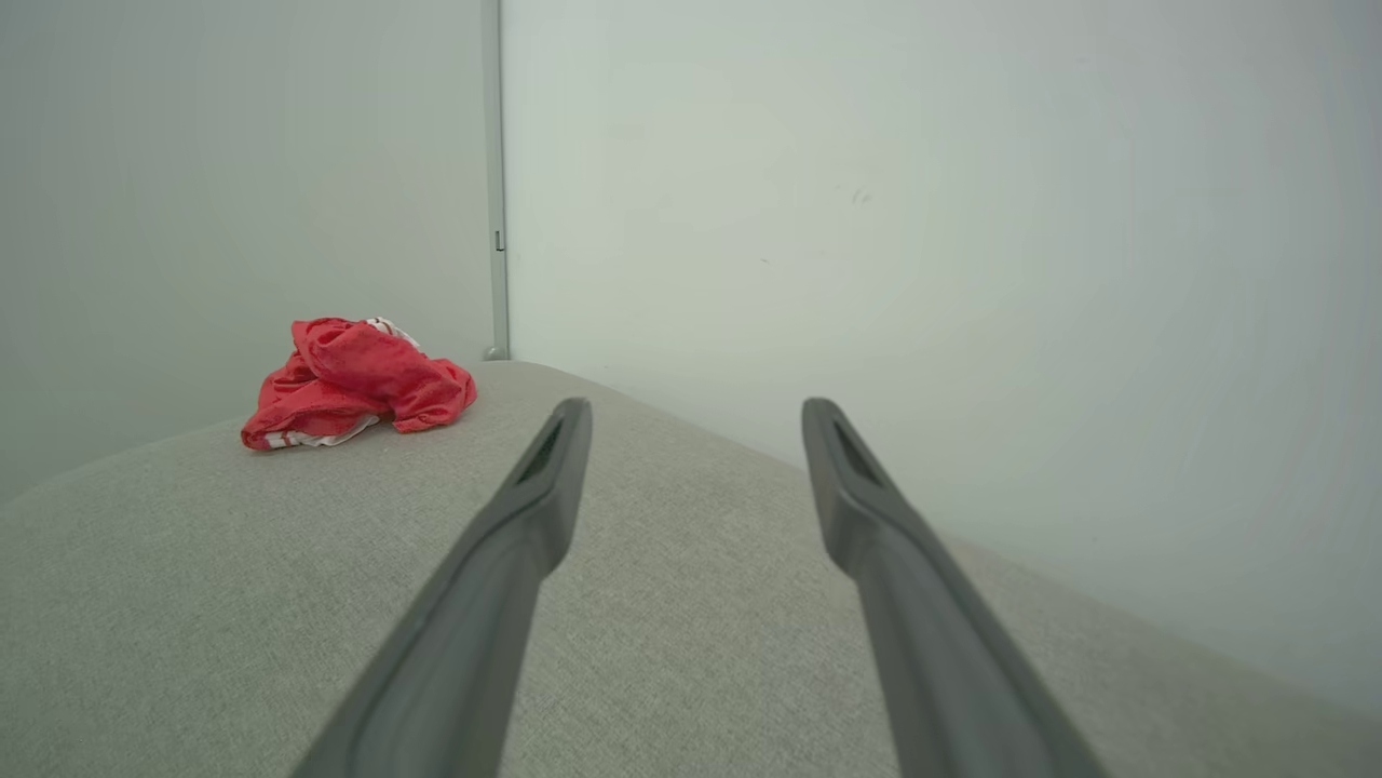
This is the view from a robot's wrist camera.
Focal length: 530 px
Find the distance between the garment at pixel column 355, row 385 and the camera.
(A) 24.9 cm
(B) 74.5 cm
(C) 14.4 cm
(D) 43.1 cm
D
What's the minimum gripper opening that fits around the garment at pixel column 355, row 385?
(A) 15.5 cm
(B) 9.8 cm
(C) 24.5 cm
B
